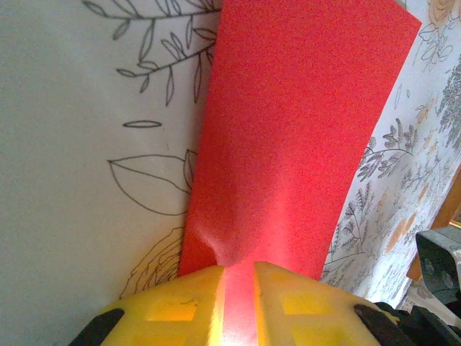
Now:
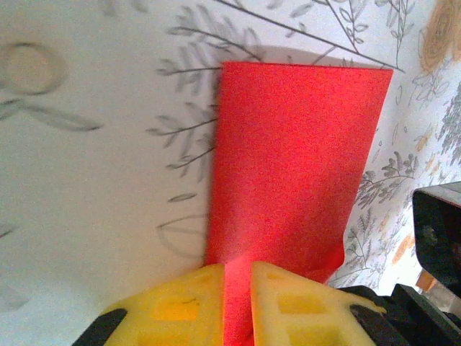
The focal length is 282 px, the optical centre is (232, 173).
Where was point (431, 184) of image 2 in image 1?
[427, 165]
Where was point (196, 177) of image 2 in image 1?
[163, 98]
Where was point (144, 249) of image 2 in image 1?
[90, 193]
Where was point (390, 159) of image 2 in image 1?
[392, 127]
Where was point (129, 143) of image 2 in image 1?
[53, 15]
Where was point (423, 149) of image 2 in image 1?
[423, 122]
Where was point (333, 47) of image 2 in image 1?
out of view
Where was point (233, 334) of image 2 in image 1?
hidden
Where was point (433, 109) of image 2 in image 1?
[436, 76]
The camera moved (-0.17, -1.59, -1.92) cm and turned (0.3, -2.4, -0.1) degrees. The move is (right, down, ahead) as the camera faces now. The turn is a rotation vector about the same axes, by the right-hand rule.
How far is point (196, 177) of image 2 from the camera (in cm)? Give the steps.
In image 1: (163, 98)
Lens distortion: small
With the camera's turn undone = (163, 98) rotated by (-0.3, 2.4, 0.1) degrees = (176, 100)
Parallax in y = 100 - 177 = -77 px
Pixels from centre = 100 - 173 = -73 px
Depth = (focal length * move down - pixels from centre * move ahead) / parallax = (282 * (-1.59) - (-73) * (-1.92)) / (-77) = (-448.38 - 140.16) / (-77) = -588.54 / (-77) = 7.6 cm
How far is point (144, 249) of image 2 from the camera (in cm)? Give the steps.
In image 1: (90, 193)
Lens distortion: small
With the camera's turn undone = (90, 193) rotated by (-0.3, 2.4, 0.1) degrees = (104, 194)
Parallax in y = 194 - 249 = -55 px
Pixels from centre = 194 - 173 = 21 px
Depth = (focal length * move down - pixels from centre * move ahead) / parallax = (282 * (-1.59) - 21 * (-1.92)) / (-55) = (-448.38 - (-40.32)) / (-55) = -408.06 / (-55) = 7.4 cm
